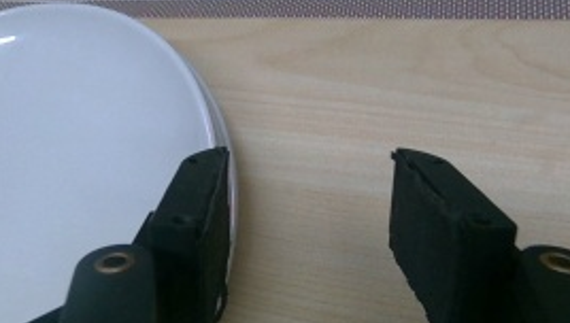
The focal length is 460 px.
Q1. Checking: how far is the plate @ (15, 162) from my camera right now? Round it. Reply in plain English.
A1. The camera is separated from the plate @ (15, 162) by 18 centimetres.

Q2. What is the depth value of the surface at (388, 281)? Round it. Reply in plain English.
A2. The distance from the camera to the surface at (388, 281) comes out to 14 centimetres.

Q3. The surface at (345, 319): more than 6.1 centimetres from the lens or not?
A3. Yes.

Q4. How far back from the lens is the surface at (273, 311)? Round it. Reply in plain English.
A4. The depth of the surface at (273, 311) is 15 centimetres.

